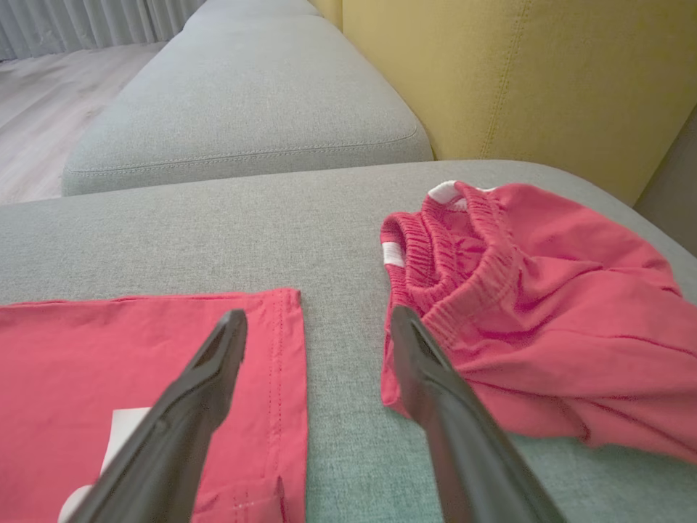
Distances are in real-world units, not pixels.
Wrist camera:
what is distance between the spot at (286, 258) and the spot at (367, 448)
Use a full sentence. In the real scene, the spot at (286, 258) and the spot at (367, 448) are separated by 132 millimetres, point to point.
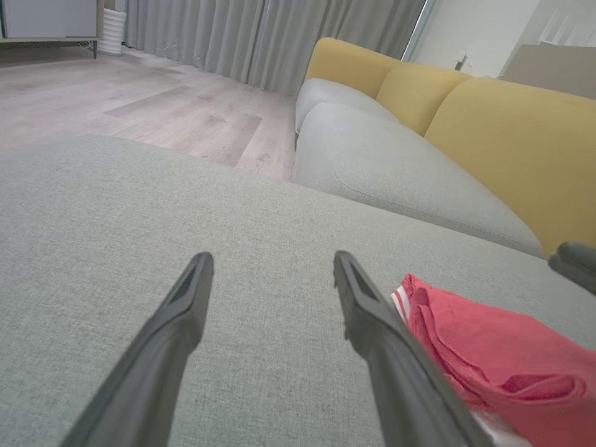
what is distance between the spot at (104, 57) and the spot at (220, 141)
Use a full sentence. In the real scene, the spot at (104, 57) and the spot at (220, 141) are separated by 1834 millimetres, point to point.
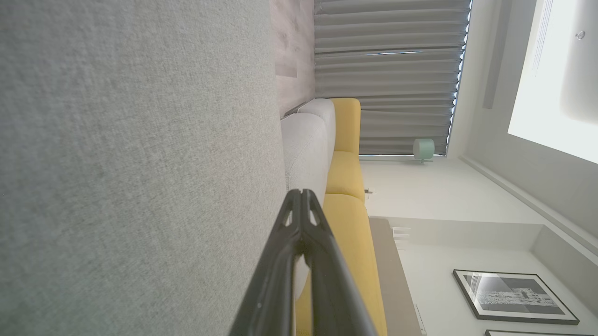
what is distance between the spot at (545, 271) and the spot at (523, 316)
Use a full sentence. In the real scene, the spot at (545, 271) and the spot at (523, 316) are separated by 650 millimetres, point to point.
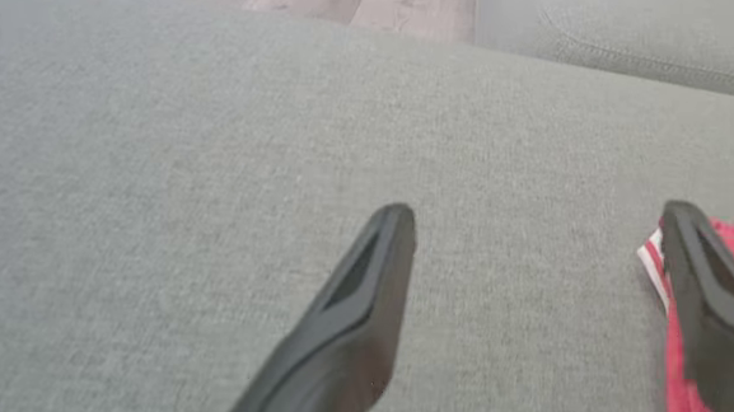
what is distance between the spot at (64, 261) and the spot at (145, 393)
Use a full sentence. In the real scene, the spot at (64, 261) and the spot at (145, 393) are separated by 63 millimetres, point to point.
